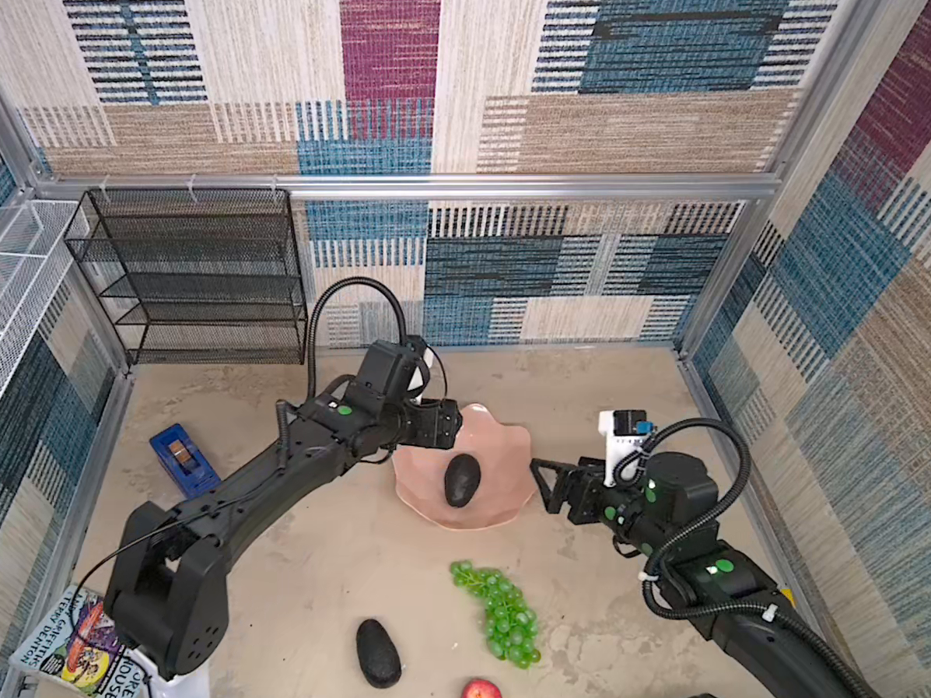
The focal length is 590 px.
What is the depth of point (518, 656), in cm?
80.1
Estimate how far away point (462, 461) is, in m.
1.01
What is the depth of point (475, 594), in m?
0.89
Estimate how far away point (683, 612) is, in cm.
57.7
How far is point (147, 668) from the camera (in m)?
0.52
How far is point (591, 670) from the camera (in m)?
0.83
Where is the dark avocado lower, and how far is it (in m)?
(379, 659), 0.797 m
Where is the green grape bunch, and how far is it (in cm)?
(512, 629), 82.9 cm
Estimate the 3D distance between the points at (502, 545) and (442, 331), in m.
0.48
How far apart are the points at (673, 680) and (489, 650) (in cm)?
25.8
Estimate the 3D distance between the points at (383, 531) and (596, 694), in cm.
38.5
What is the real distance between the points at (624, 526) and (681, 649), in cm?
32.0
